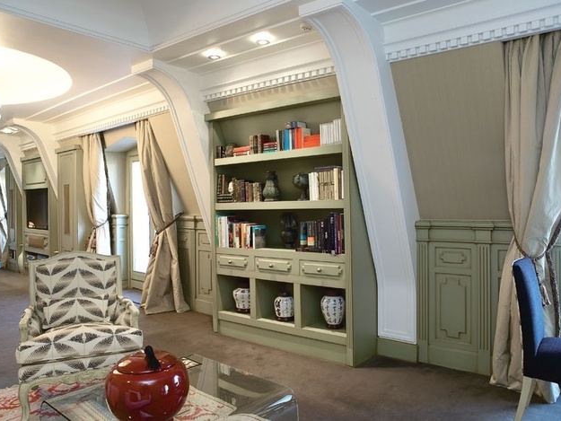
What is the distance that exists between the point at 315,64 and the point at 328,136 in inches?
22.3

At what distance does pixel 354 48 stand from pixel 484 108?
89 centimetres

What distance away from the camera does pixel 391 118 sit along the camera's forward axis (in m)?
3.01

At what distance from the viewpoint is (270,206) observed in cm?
369

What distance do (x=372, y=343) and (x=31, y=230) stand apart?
261 inches

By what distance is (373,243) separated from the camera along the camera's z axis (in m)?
3.40

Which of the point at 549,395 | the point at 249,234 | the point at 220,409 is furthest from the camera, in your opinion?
the point at 249,234

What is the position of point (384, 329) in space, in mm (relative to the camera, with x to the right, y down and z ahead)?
(812, 930, 3513)

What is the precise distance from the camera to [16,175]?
26.6ft

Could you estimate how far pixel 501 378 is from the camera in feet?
9.25

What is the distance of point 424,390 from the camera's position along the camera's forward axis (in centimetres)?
285

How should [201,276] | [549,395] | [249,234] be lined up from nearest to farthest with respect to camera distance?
1. [549,395]
2. [249,234]
3. [201,276]

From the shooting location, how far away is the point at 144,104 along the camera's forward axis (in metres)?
4.91

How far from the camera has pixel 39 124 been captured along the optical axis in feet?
21.5

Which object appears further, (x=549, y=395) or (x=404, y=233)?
(x=404, y=233)

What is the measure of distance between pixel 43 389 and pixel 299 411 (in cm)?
172

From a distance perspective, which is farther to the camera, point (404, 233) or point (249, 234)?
point (249, 234)

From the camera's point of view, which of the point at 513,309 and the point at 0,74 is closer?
the point at 513,309

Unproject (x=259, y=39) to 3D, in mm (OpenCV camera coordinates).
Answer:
(-149, -1246, 3297)

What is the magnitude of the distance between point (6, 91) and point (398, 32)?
490 centimetres

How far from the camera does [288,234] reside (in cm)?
377

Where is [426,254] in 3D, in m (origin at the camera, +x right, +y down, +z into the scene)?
(1.08, 0.32, 3.32)

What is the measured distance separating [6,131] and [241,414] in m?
6.90
